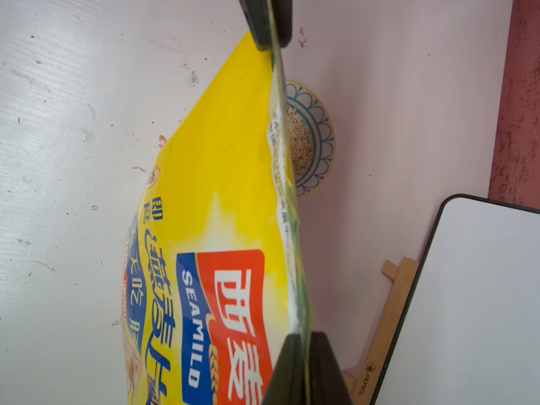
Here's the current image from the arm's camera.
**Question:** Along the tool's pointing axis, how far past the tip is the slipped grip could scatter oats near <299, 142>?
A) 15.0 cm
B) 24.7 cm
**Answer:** B)

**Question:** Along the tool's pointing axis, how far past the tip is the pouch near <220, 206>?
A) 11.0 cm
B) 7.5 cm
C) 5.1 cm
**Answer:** C)

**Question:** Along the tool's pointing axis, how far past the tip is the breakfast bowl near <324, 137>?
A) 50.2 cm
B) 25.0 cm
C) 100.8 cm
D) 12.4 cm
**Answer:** B)

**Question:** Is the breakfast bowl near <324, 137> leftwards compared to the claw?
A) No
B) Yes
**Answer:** A)

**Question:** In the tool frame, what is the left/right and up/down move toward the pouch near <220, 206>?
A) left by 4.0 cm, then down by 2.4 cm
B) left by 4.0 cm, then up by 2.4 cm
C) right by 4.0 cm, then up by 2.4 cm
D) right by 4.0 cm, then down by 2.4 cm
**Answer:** B)

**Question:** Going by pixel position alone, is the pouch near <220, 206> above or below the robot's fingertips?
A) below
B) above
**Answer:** B)

